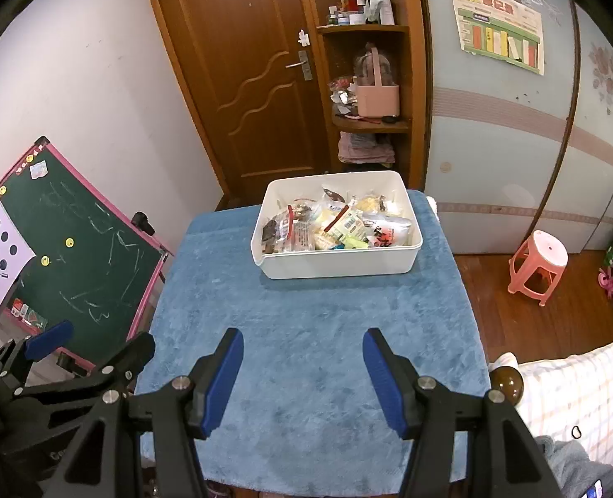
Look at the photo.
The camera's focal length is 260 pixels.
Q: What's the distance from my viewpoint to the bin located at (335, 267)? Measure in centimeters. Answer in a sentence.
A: The camera's distance to the bin located at (335, 267) comes out to 45.6 cm.
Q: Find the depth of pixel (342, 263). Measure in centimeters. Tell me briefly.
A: The z-distance from the camera to pixel (342, 263) is 44.6 cm.
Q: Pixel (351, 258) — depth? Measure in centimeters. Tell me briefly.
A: From the lens, pixel (351, 258) is about 43.1 cm away.
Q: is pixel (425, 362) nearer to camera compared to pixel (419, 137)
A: yes
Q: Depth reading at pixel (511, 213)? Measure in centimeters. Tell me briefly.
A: Pixel (511, 213) has a depth from the camera of 96.5 cm.
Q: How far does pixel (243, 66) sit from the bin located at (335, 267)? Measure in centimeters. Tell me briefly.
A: Straight-line distance, the bin located at (335, 267) to pixel (243, 66): 137.4 cm.
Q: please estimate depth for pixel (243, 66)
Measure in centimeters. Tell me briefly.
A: Pixel (243, 66) is at a depth of 116.7 cm.
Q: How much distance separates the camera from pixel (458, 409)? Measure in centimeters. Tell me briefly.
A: The depth of pixel (458, 409) is 6.5 cm.
